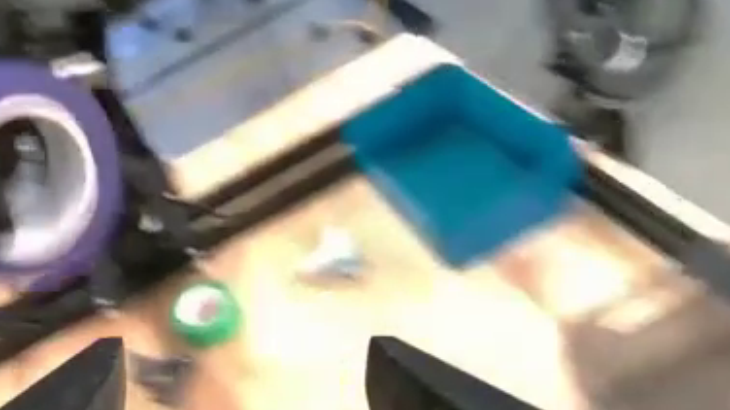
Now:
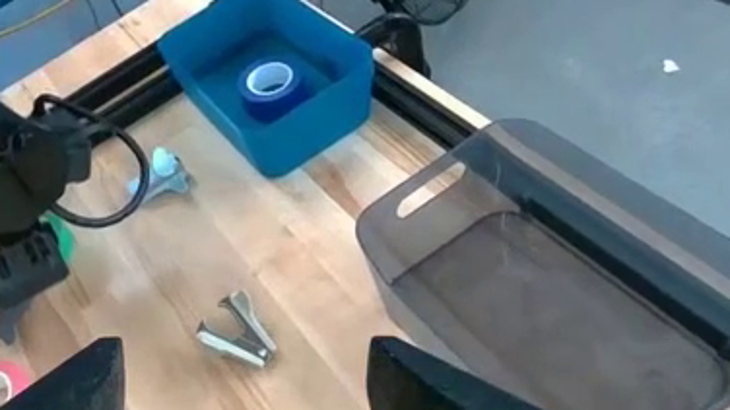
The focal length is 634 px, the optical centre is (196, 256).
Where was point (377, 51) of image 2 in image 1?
[582, 144]
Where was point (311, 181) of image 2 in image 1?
[502, 276]
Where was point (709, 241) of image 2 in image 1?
out of view
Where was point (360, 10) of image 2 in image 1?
[541, 84]
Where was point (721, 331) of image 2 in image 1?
out of view
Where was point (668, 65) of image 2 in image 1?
out of view
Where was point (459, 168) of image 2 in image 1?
[688, 281]
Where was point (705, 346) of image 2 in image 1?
out of view
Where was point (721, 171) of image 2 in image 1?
out of view
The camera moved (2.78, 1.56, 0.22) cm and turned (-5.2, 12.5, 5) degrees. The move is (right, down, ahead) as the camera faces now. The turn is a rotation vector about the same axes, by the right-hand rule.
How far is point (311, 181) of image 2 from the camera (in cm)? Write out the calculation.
Match in image 1: (502, 276)
Lens distortion: small
With the camera's turn undone = (502, 276) rotated by (5.2, -12.5, -5) degrees = (344, 200)
Shift in x = 344 − 311 = 33 px
Pixels from centre = 344 − 196 = 148 px
Depth = (focal length × move right − pixels from centre × move ahead) / shift = (634 × 2.78 − 148 × 0.22) / 33 = (1762.52 − 32.56) / 33 = 1729.96 / 33 = 52.4 cm
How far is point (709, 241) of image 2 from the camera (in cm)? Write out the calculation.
Match in image 1: out of view, so can't triangulate
Depth ≈ 32.9 cm
